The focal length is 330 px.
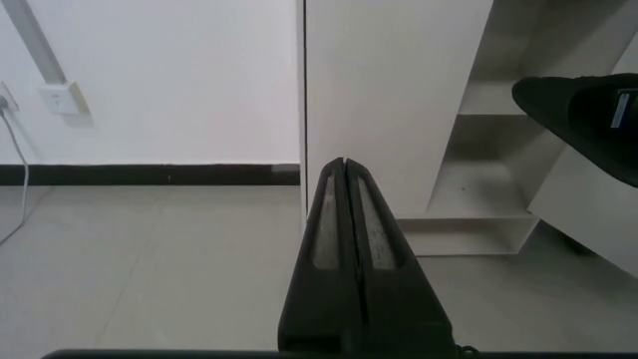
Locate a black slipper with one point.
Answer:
(588, 105)

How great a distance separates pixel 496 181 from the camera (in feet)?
2.615

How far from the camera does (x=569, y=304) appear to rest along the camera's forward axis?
738 millimetres

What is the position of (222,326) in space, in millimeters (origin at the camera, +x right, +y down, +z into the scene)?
(-195, 301, 673)

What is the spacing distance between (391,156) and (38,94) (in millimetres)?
878

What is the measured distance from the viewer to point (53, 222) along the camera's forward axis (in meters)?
0.860

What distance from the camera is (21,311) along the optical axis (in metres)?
0.691

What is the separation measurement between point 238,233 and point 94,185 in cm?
48.5

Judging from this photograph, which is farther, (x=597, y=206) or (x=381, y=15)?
(x=597, y=206)

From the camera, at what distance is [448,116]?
1.836ft

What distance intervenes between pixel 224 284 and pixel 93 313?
10.98 inches

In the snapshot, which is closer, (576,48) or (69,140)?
(576,48)

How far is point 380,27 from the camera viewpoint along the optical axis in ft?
1.530

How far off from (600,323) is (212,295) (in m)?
0.869

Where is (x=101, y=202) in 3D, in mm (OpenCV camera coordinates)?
(-609, 56, 910)

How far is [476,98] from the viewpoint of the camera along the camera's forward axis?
26.38 inches

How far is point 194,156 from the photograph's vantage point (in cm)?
92.1
